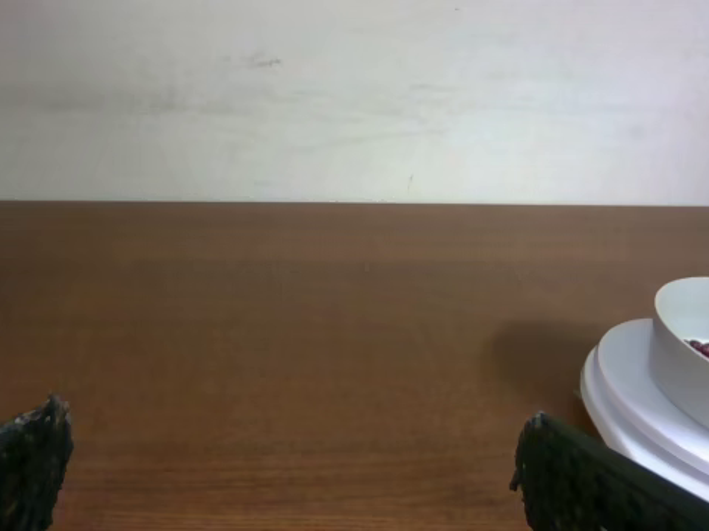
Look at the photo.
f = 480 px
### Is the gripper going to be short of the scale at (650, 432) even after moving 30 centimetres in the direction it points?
no

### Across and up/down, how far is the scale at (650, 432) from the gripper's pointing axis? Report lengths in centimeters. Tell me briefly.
It's 19.5 centimetres right and 12.8 centimetres down.

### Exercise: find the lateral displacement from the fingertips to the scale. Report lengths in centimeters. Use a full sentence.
The sideways correction needed to align the end effector with the scale is 19.5 centimetres right.

